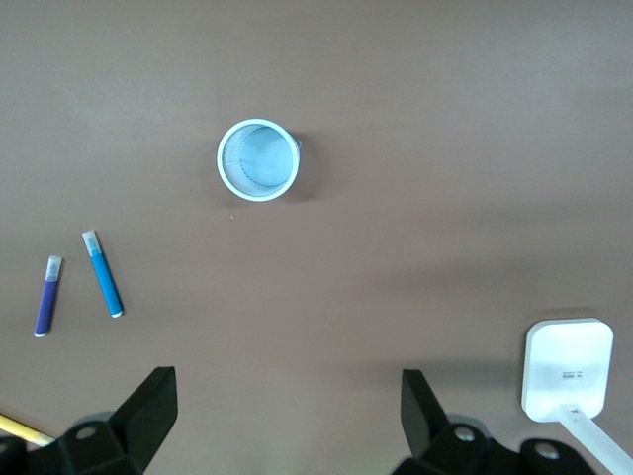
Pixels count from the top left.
Measure point (526,216) to point (540,350), straight line. I need it in centimeters.
=> 20.3 cm.
Give the depth of point (495,451) relative to the camera. I need it in centimeters.
=> 10.3 cm.
Point (481,445) or point (176,272), farther from camera?
=> Point (176,272).
Under 27 cm from the camera, point (278,432)? (yes/no)
=> No.
Depth reading at point (192,389), in centimeters?
=> 60.2 cm.
